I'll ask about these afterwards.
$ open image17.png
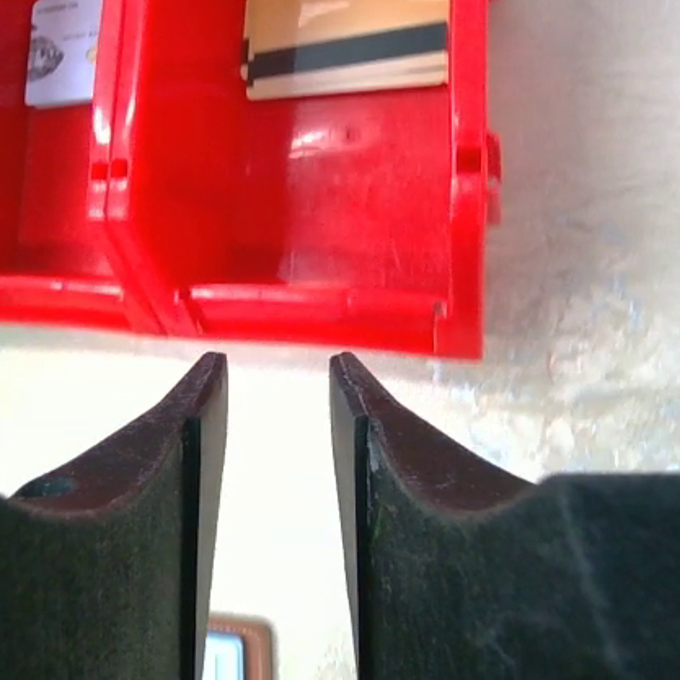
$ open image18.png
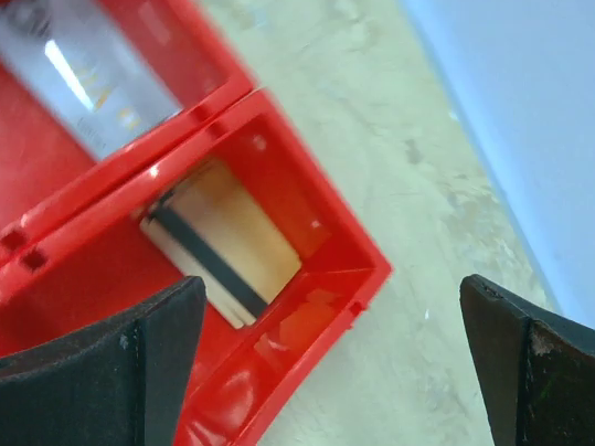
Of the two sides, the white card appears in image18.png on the left.
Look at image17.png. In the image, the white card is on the left.
